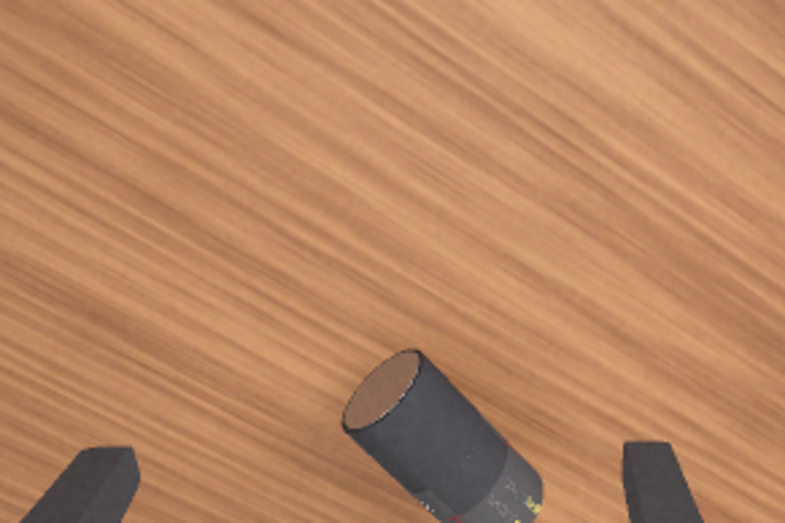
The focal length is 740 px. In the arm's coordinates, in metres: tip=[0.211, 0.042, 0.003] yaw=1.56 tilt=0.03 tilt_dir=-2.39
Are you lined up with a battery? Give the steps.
Battery: at (443, 451)
Going straight down, the gripper lands at: (438, 193)
Error right in the picture ≈ 0.002 m
Error up in the picture ≈ -0.056 m
Picture right, in the arm's axes = (cos(yaw), sin(yaw)) = (cos(1.56), sin(1.56)) = (0.011, 1.000)
Picture up, in the arm's axes = (-sin(yaw), cos(yaw)) = (-1.000, 0.011)
Move = error right × picture right + error up × picture up = 0.002 × (0.011, 1.000) + (-0.056) × (-1.000, 0.011) = (0.056, 0.001) m
Target = tip + move = (0.211, 0.042) + (0.056, 0.001) = (0.267, 0.043) m
Distance to move = √(0.056² + 0.001²) = 0.056 m
Lined up (within 0.02 m)? 0.056 ≥ 0.02, so no
